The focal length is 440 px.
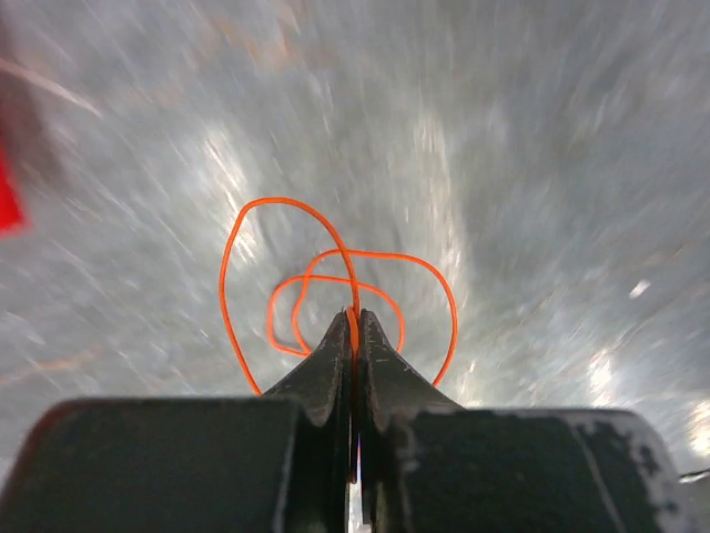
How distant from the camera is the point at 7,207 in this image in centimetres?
16.8

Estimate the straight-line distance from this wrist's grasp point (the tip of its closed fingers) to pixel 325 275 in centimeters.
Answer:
6.6

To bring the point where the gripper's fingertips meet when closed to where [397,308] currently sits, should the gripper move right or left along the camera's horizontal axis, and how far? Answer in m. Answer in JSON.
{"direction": "right", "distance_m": 0.020}

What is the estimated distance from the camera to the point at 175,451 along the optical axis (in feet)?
0.103

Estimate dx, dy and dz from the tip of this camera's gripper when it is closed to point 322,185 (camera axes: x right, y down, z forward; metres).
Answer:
(-0.015, -0.056, 0.046)

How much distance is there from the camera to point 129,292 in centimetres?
20.6

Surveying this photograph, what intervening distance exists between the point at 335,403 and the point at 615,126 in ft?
0.629

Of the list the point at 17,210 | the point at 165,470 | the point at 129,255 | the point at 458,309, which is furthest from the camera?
the point at 458,309

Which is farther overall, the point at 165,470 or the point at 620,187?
the point at 620,187

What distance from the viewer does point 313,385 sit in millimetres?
86

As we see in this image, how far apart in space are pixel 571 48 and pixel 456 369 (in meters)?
0.163

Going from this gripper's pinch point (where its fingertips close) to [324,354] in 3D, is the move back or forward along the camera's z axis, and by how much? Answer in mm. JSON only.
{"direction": "back", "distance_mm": 44}

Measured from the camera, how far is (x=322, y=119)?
7.27 inches

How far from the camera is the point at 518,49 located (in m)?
0.181

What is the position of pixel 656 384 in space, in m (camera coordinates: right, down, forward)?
(0.175, 0.070, 0.255)

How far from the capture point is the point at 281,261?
0.207 m

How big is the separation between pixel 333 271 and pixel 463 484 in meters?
0.182

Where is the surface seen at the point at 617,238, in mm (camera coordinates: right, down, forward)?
(129, -15, 217)

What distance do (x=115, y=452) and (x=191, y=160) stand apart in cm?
17.5

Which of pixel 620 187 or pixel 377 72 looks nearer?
pixel 377 72

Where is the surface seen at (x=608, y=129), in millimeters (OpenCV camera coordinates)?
(113, -63, 197)

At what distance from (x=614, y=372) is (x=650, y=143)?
0.421 ft

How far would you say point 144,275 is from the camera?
0.203m

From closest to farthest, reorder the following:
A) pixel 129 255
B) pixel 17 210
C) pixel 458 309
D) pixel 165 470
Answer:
1. pixel 165 470
2. pixel 17 210
3. pixel 129 255
4. pixel 458 309

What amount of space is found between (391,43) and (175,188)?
11.0 cm

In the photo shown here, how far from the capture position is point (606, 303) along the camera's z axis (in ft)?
0.758
